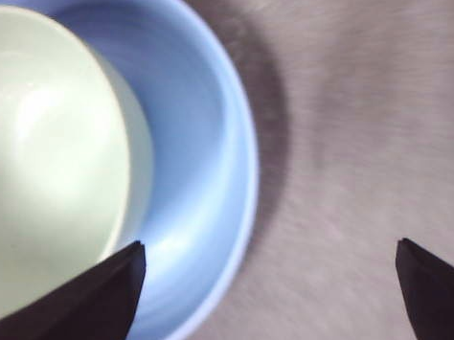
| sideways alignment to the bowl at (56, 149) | Left: 4.8 inches |
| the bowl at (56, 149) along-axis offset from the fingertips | 4.8 inches |
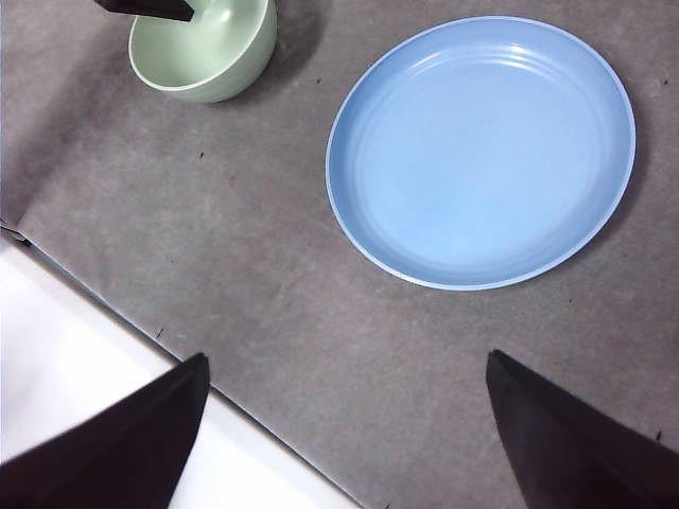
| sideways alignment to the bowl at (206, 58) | Left: 5.3 inches |
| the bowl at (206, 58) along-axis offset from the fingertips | 15.3 inches |
